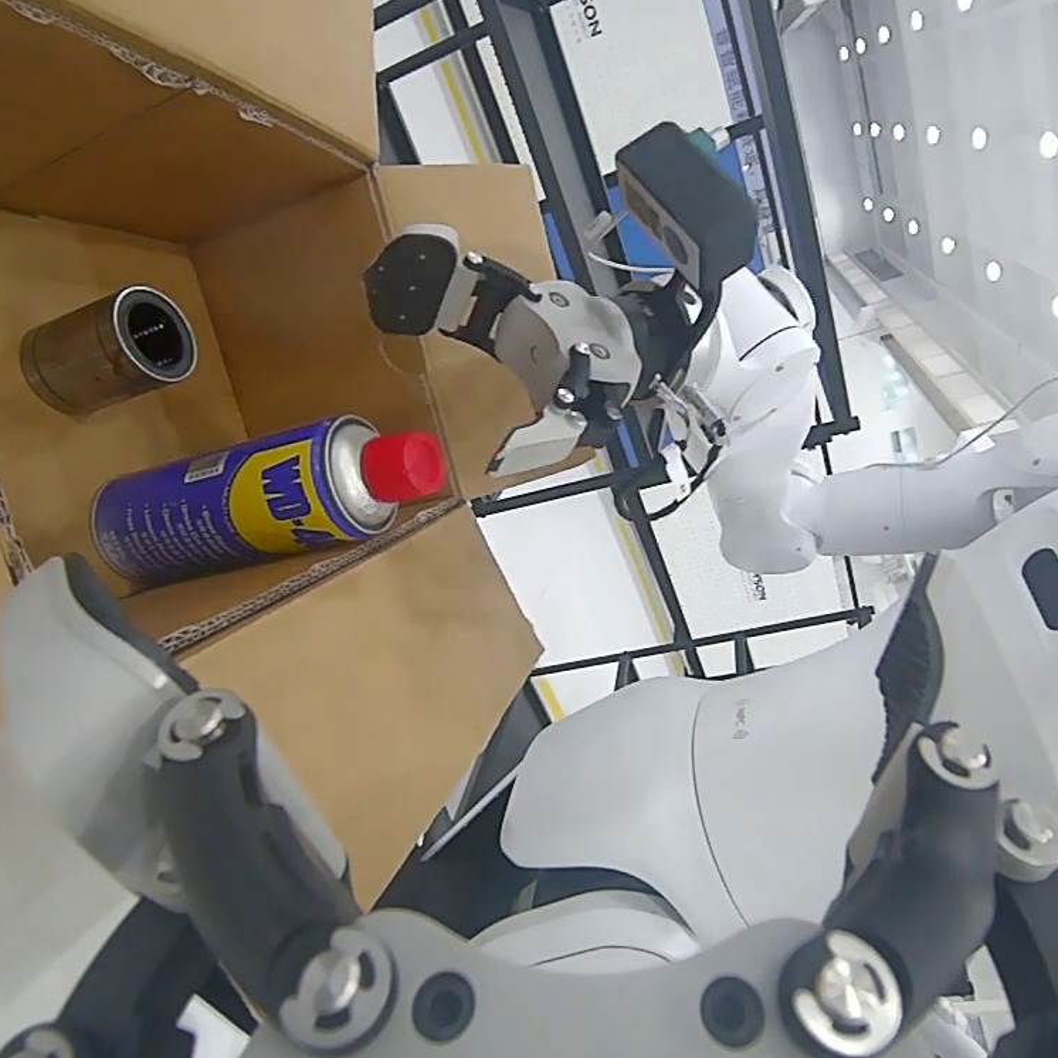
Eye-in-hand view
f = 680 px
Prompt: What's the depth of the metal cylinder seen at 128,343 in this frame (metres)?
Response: Roughly 0.328 metres.

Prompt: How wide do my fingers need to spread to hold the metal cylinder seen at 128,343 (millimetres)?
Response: Probably around 50 millimetres.

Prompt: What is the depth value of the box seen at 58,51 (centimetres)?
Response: Depth: 24.8 centimetres.

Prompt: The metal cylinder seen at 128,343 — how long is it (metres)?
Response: That's around 0.084 metres.

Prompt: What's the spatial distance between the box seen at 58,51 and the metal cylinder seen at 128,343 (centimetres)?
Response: Just about 12.6 centimetres.

